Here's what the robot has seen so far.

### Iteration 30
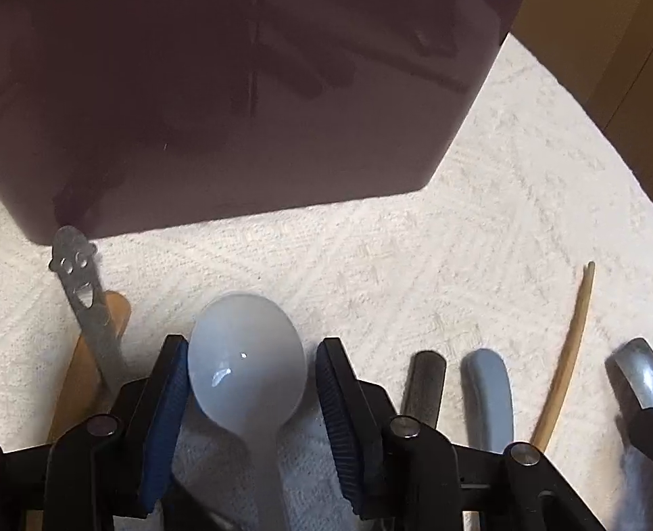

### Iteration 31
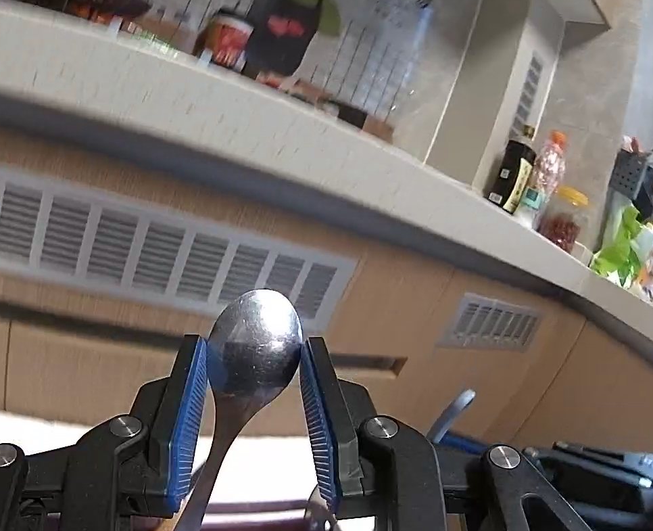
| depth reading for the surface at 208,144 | 25.8 cm |
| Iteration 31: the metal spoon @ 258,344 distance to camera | 12.3 cm |
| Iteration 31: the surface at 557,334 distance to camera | 72.5 cm |
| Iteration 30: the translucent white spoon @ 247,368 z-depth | 11.3 cm |
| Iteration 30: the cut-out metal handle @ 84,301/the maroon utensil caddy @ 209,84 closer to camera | The maroon utensil caddy |
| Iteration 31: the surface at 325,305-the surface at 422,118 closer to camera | The surface at 325,305 |
